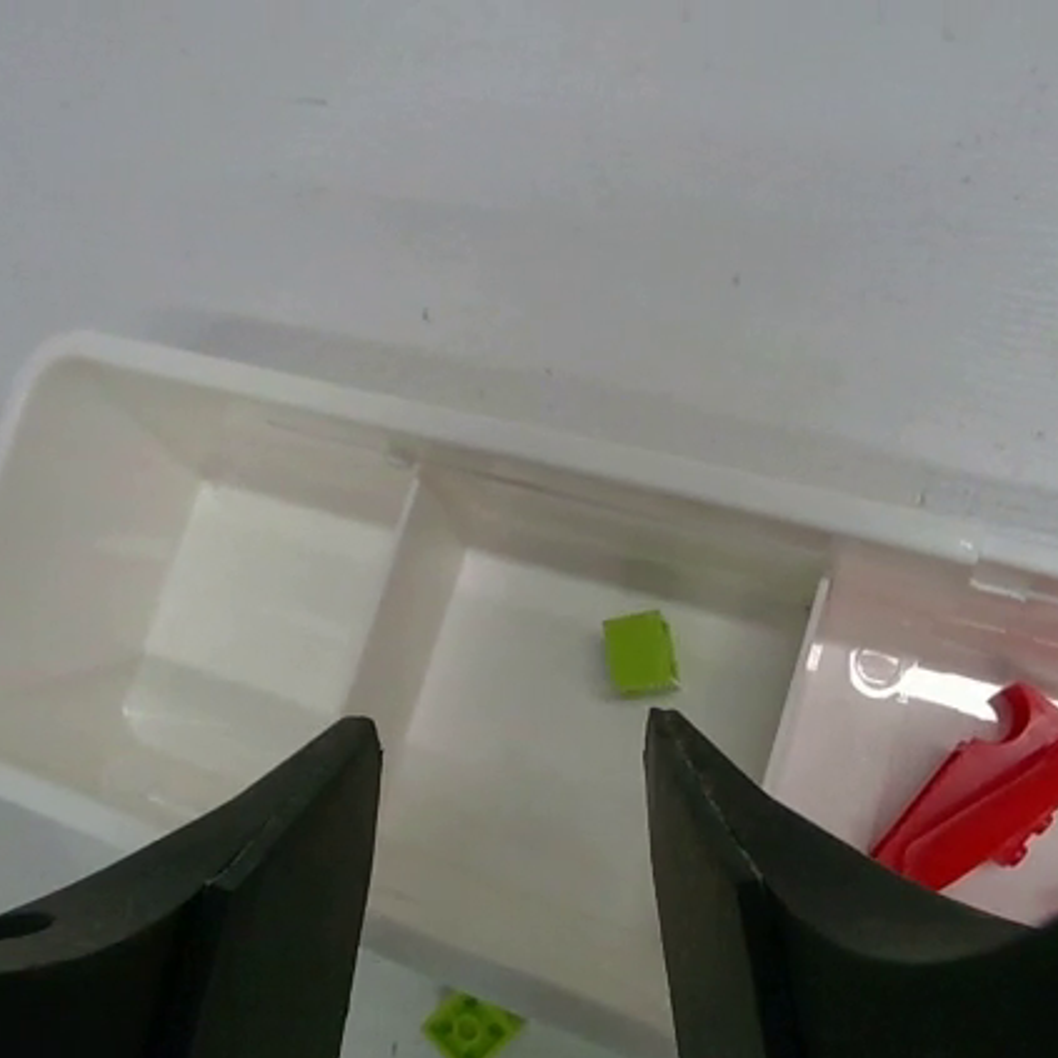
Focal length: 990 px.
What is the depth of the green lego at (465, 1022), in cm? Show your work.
Actual span ~ 1.5 cm
Edges: (445, 1002), (497, 1053)
Apparent span = sqrt((497 - 445)**2 + (1053 - 1002)**2) = 73 px
Depth = focal length * actual span / apparent span = 990 * 1.5 / 73 = 20.3 cm
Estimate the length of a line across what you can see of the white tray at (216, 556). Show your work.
Actual span ~ 9.6 cm
Edges: (563, 1022), (697, 465)
Apparent span = sqrt((697 - 563)**2 + (1022 - 465)**2) = 573 px
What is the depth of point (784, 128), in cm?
24.7
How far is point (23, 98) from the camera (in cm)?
31.6
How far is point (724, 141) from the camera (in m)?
0.250
